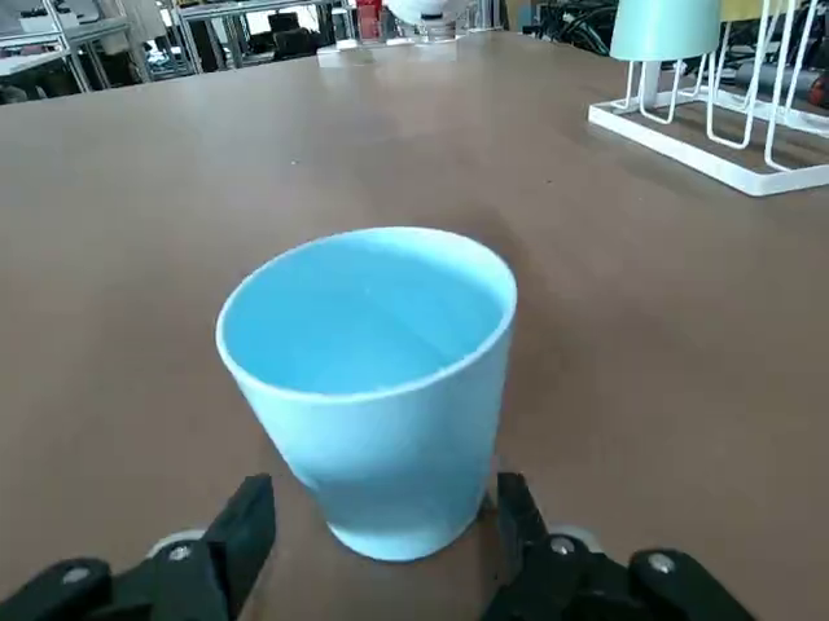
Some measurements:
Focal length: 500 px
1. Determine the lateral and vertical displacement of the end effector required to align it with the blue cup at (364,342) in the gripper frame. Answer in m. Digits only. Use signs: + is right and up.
-0.009, 0.042
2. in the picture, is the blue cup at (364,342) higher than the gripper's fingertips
yes
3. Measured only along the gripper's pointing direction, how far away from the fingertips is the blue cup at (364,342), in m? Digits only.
0.021
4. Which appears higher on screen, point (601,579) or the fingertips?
the fingertips
